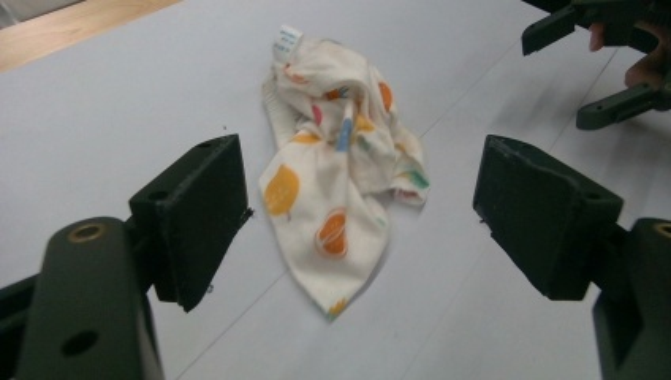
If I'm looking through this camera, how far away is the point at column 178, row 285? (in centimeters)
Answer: It's roughly 7.8 cm from the lens.
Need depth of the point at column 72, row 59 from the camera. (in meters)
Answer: Depth: 0.306 m.
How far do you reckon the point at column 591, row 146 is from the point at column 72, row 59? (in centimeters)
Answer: Estimated: 47.9 cm.
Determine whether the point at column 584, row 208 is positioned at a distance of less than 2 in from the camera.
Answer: Nope.
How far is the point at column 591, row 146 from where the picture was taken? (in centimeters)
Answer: 31.4 cm or so.
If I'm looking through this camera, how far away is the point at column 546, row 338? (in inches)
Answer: I'd estimate 8.5 in.
